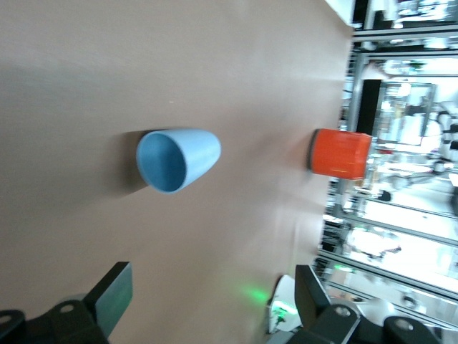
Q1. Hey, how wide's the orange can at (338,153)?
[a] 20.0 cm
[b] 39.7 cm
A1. a

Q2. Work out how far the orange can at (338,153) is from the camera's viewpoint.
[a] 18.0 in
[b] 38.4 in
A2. b

